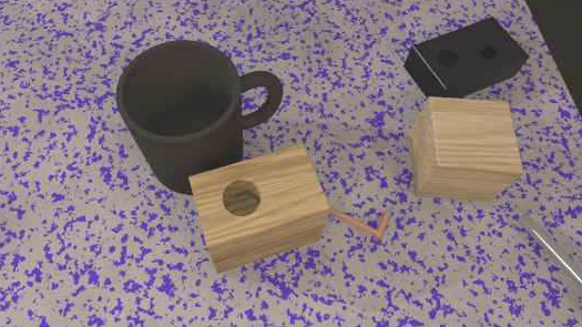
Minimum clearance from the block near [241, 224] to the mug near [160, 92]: 11 millimeters
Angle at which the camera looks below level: 64 deg
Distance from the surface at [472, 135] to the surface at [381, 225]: 79 millimeters
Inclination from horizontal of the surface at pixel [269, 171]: 0 deg
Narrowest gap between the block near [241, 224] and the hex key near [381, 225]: 5 millimeters
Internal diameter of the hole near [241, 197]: 21 millimeters
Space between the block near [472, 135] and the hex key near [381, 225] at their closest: 23 millimeters
